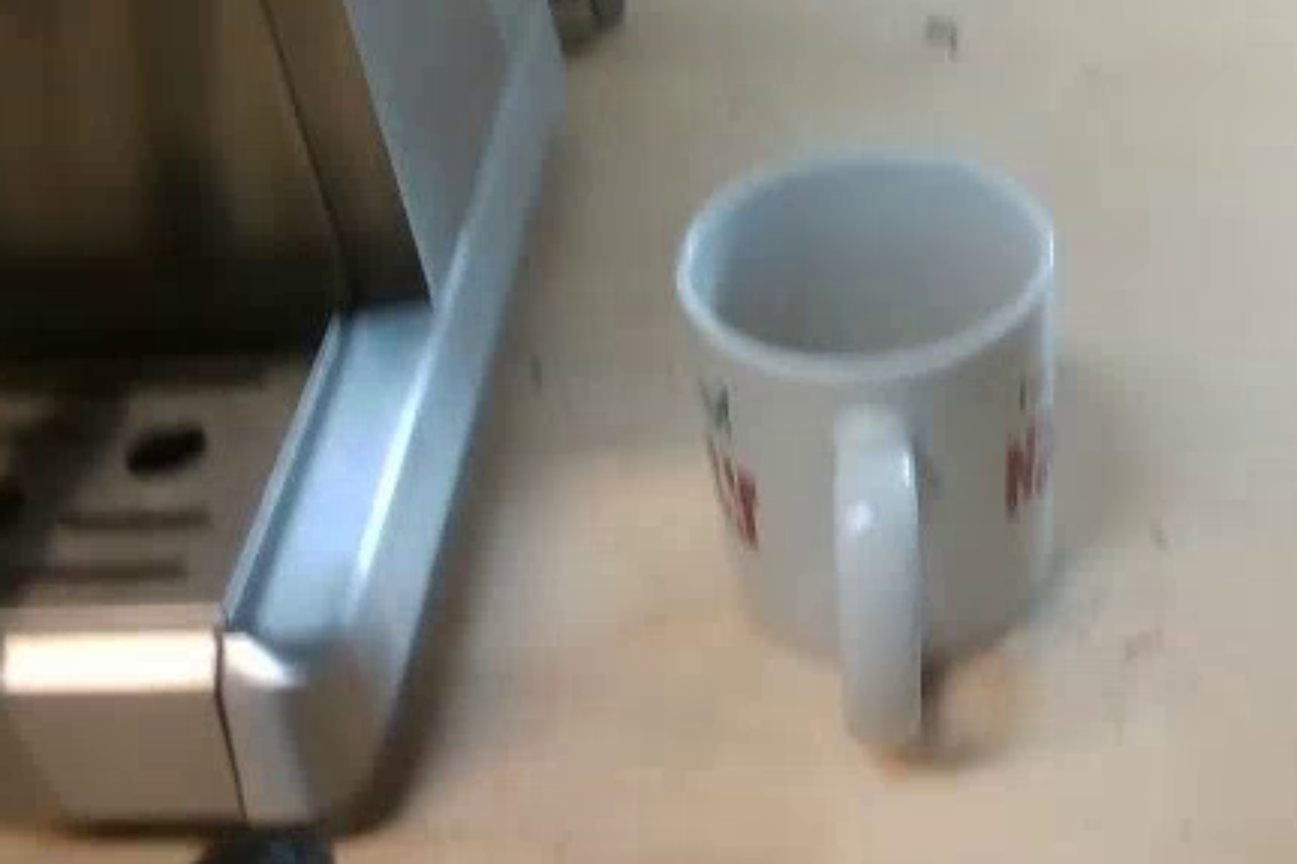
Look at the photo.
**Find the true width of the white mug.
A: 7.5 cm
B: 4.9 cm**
A: 7.5 cm

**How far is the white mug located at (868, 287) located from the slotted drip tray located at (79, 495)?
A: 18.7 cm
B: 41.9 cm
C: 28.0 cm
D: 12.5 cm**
A: 18.7 cm

